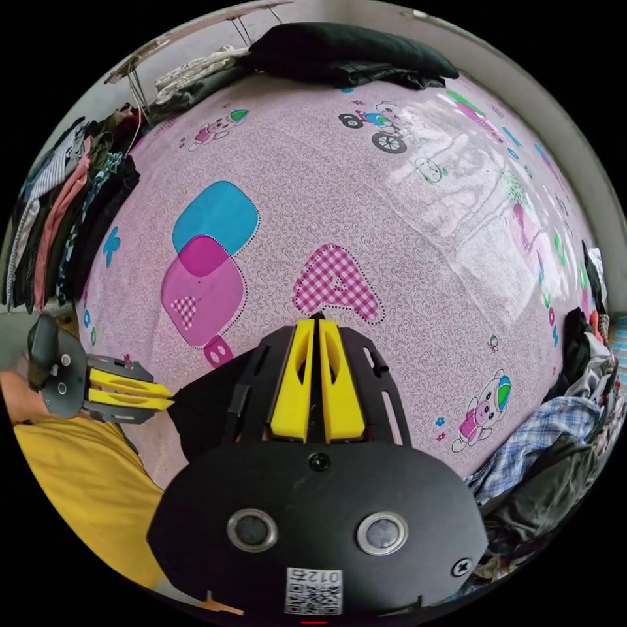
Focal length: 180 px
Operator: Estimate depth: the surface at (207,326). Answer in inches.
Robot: Around 7.4 inches.
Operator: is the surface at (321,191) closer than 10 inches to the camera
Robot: Yes.
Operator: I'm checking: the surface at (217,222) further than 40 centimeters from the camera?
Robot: No.
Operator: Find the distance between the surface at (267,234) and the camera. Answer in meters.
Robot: Around 0.182 meters.
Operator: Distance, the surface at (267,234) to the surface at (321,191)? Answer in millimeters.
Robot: Around 78 millimeters.
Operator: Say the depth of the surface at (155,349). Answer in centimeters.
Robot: Around 19.5 centimeters.
